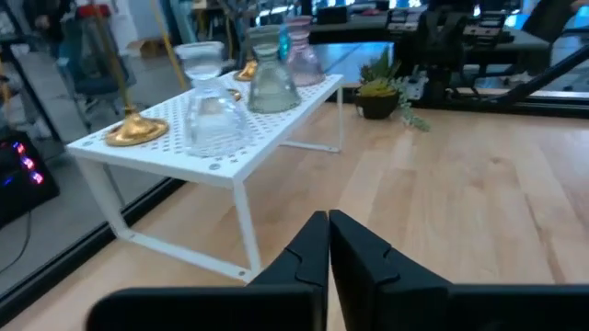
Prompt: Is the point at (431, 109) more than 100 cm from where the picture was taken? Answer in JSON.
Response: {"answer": false}

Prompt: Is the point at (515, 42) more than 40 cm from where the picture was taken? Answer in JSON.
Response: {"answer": true}

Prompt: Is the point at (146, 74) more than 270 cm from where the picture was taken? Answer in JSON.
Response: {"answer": true}

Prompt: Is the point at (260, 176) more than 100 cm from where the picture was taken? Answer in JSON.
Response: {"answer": false}

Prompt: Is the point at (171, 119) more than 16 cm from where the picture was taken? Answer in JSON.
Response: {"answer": true}

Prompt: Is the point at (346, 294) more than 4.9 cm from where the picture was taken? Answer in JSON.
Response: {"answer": true}

